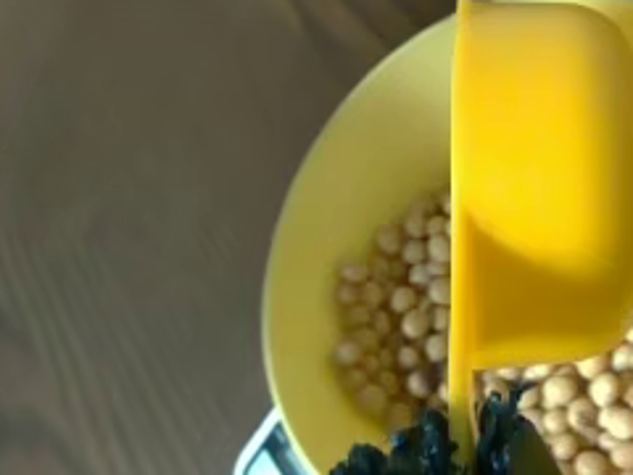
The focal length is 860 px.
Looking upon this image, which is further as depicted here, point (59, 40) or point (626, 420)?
point (59, 40)

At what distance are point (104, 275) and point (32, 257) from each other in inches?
2.22

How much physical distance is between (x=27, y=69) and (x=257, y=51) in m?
0.173

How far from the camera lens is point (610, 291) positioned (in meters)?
0.122

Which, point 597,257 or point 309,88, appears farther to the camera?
point 309,88

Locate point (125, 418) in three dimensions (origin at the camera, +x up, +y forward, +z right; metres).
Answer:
(-0.069, 0.346, -0.071)

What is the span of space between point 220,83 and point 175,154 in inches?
1.44

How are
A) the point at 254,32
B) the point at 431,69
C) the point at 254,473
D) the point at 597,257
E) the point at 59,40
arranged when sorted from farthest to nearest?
the point at 59,40 → the point at 254,32 → the point at 254,473 → the point at 431,69 → the point at 597,257

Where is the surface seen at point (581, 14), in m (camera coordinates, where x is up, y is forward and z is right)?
(0.035, 0.130, 0.042)

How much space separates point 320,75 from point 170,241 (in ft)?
0.304

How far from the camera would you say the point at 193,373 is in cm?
33.2

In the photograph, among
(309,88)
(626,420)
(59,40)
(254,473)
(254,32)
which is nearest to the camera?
(626,420)

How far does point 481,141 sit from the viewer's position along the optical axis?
119 millimetres

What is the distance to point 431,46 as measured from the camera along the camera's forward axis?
0.198m

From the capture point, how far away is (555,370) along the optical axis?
0.192 meters

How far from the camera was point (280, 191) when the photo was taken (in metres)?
0.335

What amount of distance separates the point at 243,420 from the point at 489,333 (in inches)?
7.93

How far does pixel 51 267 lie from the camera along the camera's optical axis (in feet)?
1.347

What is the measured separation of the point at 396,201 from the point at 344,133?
0.86 inches

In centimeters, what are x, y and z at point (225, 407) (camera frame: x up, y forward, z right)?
(-6.0, 31.6, -3.1)

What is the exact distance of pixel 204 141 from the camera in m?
0.374

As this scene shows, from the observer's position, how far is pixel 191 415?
32.6 cm
